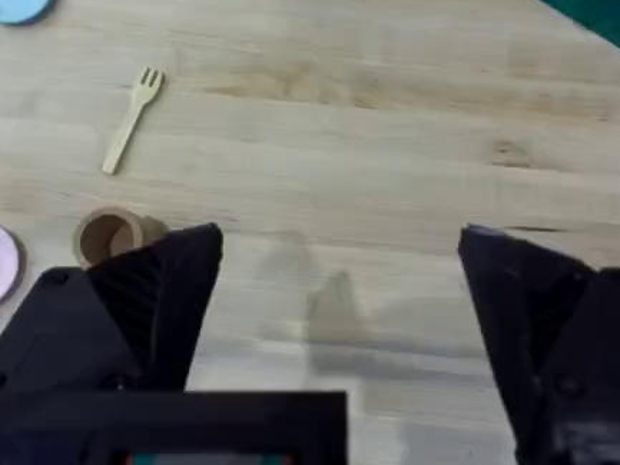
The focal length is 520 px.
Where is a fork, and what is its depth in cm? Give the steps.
Location: (149, 83)
Edges: (103, 169), (155, 71)
Apparent size = √((155 - 103)² + (169 - 71)²) = 111 px
Actual size ≈ 11.0 cm
Depth = focal length × actual size / apparent size = 520 × 11.0 / 111 = 51.5 cm
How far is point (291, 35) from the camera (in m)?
0.526
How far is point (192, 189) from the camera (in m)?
0.493
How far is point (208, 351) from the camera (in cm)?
46.1
